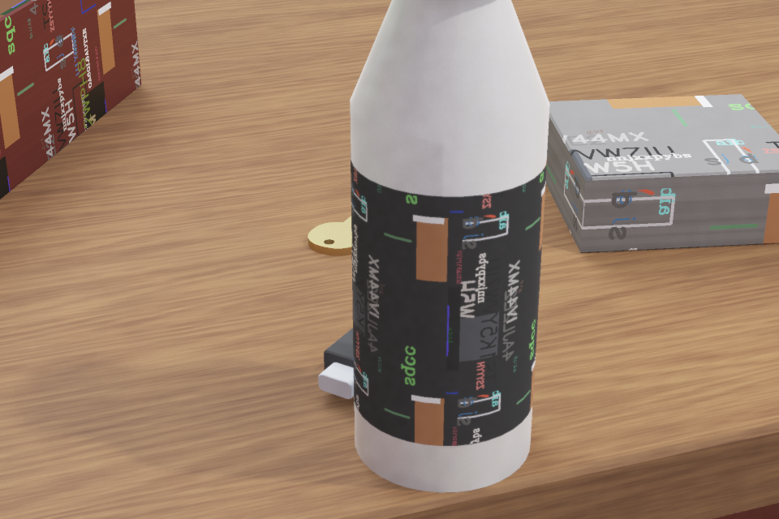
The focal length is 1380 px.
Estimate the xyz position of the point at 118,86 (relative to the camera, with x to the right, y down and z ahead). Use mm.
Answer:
(-121, -77, 617)

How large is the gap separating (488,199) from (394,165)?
0.078 feet

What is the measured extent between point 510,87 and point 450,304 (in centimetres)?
5.6

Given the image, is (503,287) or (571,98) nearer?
(503,287)

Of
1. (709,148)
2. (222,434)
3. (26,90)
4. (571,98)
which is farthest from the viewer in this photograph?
(571,98)

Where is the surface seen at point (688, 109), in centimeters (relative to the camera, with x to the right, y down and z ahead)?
(11.5, -5.8, 53.4)

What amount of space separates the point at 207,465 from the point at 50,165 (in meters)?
0.221

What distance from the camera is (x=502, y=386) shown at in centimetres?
35.7

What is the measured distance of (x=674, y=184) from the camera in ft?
1.578

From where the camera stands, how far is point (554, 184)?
526mm

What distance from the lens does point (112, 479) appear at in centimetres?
37.2

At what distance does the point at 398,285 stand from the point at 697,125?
218 millimetres

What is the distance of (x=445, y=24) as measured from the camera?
0.318m

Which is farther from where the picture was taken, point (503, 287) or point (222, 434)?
point (222, 434)

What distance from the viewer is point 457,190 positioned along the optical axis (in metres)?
0.327

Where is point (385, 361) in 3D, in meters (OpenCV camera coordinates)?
(-0.001, 0.026, 0.355)

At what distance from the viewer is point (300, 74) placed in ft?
2.149

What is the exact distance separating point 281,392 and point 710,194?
0.568 feet

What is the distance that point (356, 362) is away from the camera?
1.210 feet

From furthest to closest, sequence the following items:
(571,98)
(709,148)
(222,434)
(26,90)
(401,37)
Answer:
1. (571,98)
2. (26,90)
3. (709,148)
4. (222,434)
5. (401,37)

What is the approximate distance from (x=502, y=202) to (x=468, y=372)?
0.154 feet

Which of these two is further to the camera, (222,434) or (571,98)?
(571,98)

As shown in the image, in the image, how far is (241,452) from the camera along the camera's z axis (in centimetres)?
38.4
